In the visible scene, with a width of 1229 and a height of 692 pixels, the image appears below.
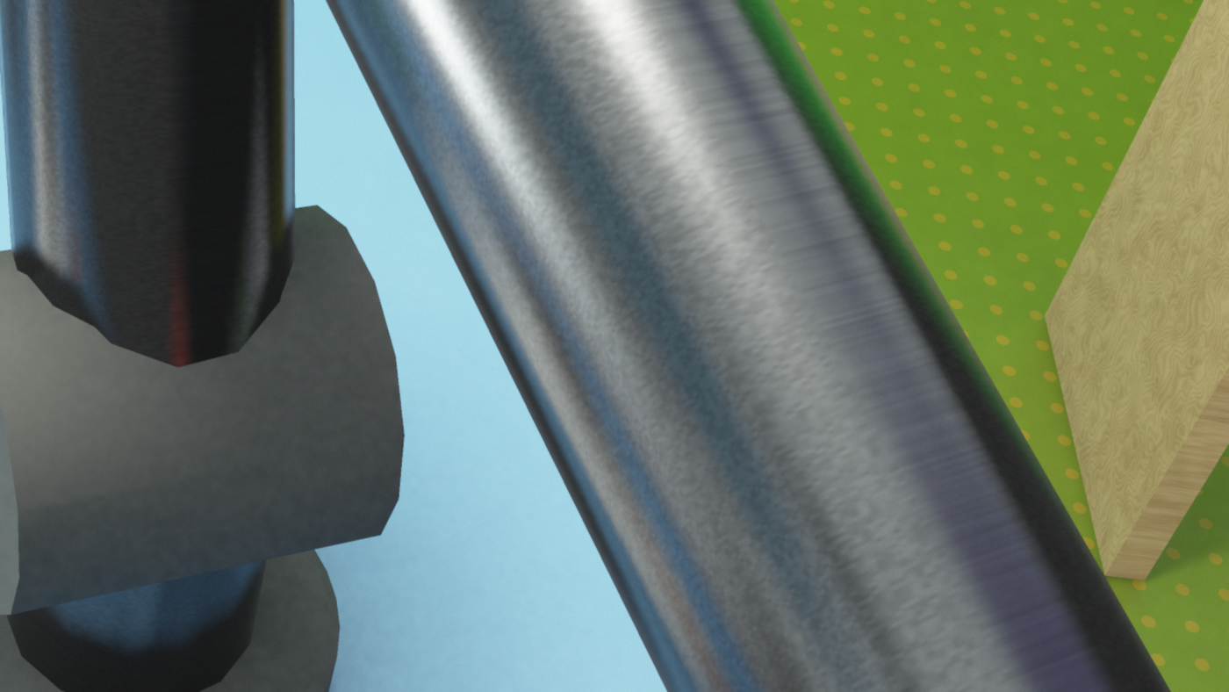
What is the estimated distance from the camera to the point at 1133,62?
256.5 centimetres

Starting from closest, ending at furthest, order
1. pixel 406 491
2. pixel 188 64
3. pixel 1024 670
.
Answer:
pixel 1024 670 < pixel 188 64 < pixel 406 491

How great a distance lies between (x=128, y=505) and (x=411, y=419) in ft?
0.84

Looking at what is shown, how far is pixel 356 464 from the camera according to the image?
67.2 cm

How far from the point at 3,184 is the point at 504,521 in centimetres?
24.5

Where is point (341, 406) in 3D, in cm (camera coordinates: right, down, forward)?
(-7.7, 1.7, 66.5)

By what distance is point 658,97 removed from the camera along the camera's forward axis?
1.381 ft

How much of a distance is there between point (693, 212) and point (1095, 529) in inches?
66.71

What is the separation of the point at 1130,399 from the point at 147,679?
1413 mm

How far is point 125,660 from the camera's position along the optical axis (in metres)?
0.71

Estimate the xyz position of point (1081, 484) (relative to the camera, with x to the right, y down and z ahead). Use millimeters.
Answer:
(415, 123, 2092)

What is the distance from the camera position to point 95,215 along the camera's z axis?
624mm

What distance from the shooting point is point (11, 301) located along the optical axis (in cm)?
63.9

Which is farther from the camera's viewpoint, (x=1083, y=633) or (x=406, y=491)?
(x=406, y=491)

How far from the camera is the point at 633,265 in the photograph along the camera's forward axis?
16.25 inches

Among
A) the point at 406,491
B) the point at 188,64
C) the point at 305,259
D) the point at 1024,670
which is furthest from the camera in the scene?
the point at 406,491

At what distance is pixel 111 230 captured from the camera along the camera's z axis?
625 mm

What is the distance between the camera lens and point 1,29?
0.62 m

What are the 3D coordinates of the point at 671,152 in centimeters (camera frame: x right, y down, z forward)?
(1.0, -3.4, 41.7)

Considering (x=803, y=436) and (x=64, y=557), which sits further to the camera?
(x=64, y=557)
